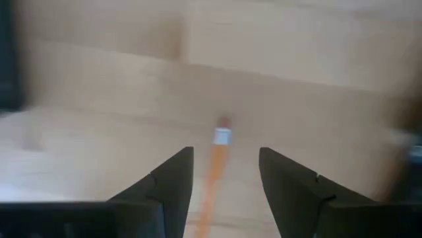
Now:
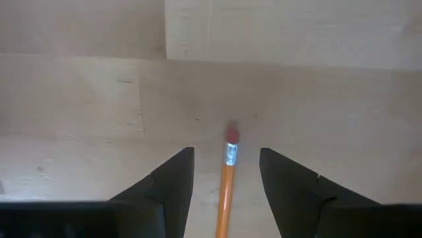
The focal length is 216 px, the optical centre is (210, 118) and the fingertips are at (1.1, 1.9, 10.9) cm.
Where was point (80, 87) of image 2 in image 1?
[112, 75]
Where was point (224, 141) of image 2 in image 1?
[218, 126]
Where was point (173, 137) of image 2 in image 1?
[176, 119]
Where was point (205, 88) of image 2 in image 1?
[206, 86]
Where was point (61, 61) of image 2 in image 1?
[101, 54]
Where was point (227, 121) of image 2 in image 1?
[221, 112]
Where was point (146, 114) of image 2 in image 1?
[158, 101]
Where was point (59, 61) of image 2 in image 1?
[100, 54]
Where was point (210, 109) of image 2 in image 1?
[208, 101]
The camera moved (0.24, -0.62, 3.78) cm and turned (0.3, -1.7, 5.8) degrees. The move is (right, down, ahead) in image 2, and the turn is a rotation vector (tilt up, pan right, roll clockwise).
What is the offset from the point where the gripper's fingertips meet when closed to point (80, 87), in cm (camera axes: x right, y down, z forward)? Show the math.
In image 1: (112, 75)
Lens distortion: small
Without the rotation = (112, 75) rotated by (-0.3, 1.7, -5.8) degrees = (116, 86)
Shift in x = 116 - 80 = 36 px
Pixels from centre = 116 - 210 = -94 px
Depth = (focal length · move right - pixels from centre · move ahead) / shift = (216 · 0.24 - (-94) · 3.78) / 36 = (51.84 - (-355.32)) / 36 = 407.16 / 36 = 11.3 cm
Right of the camera = (x - centre x) · depth / focal length = (80 - 210) · 11.3 / 216 = -6.8 cm
Down from the camera = (y - centre y) · depth / focal length = (87 - 118) · 11.3 / 216 = -1.6 cm
From the fingertips = (right, down, depth) - fingertips = (-6.8, -1.6, 11.3) - (1.1, 1.9, 10.9) = (-7.9, -3.5, 0.4) cm
Is that point where the fingertips would close? no
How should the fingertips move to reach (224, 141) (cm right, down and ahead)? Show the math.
In image 1: (218, 126)
Lens distortion: small
Without the rotation = (218, 126) rotated by (-0.3, 1.7, -5.8) degrees = (225, 126)
Shift in y = 126 - 141 = -15 px
Pixels from centre = 126 - 118 = 8 px
Depth = (focal length · move down - pixels from centre · move ahead) / shift = (216 · (-0.62) - 8 · 3.78) / (-15) = (-133.92 - 30.24) / (-15) = -164.16 / (-15) = 10.9 cm
Right of the camera = (x - centre x) · depth / focal length = (224 - 210) · 10.9 / 216 = 0.7 cm
Down from the camera = (y - centre y) · depth / focal length = (141 - 118) · 10.9 / 216 = 1.2 cm
From the fingertips = (right, down, depth) - fingertips = (0.7, 1.2, 10.9) - (1.1, 1.9, 10.9) = (-0.4, -0.7, 0.0) cm
Is that point where the fingertips would close? yes
